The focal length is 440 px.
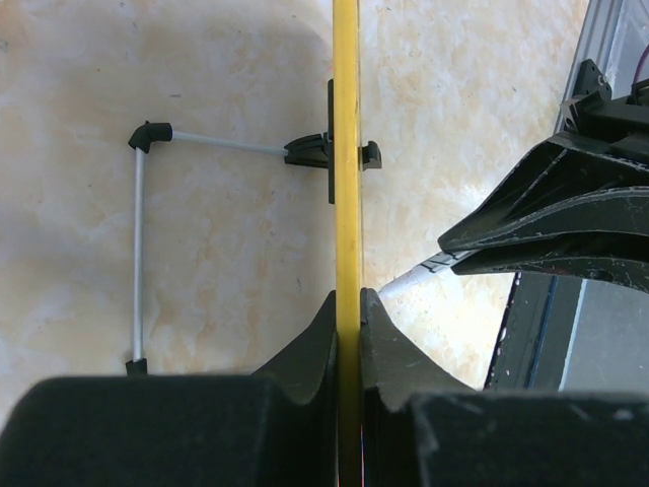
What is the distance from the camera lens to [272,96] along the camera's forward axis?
1.011 feet

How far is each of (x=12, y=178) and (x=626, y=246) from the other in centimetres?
29.1

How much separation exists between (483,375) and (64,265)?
36.2 centimetres

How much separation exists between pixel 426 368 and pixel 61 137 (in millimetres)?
239

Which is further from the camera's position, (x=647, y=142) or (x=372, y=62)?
(x=372, y=62)

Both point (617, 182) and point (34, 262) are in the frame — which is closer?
point (617, 182)

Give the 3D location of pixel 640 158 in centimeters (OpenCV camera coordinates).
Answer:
(12.2, -3.3, 16.1)

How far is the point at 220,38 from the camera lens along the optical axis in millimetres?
290

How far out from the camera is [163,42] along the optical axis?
0.271 m

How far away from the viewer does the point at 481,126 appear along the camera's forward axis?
0.433 meters

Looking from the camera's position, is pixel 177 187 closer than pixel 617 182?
No

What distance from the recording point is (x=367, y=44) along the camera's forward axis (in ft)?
1.169

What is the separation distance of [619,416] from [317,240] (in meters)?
0.294

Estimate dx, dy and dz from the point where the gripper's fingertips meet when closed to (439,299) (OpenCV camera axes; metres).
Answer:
(0.094, 0.031, 0.240)

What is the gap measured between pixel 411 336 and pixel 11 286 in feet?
0.908

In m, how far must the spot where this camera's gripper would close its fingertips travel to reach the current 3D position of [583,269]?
0.119

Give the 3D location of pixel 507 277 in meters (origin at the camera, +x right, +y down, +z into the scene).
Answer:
(0.191, 0.035, 0.444)

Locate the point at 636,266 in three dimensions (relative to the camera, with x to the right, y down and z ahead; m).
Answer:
(0.129, 0.009, 0.172)

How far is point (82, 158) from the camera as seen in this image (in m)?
0.245

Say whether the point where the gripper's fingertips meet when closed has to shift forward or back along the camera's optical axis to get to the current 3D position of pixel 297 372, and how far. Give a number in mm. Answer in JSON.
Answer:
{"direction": "back", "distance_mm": 68}

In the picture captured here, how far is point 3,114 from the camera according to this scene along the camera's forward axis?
8.98 inches

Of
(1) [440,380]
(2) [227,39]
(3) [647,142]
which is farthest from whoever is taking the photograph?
(2) [227,39]

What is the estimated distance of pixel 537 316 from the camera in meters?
0.466

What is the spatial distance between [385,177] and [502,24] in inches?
9.87

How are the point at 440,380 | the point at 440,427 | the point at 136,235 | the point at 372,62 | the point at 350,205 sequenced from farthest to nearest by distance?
1. the point at 372,62
2. the point at 136,235
3. the point at 350,205
4. the point at 440,380
5. the point at 440,427

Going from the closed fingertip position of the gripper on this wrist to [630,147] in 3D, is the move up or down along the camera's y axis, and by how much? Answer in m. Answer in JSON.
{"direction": "up", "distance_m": 0.058}

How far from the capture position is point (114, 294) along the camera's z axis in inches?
9.87
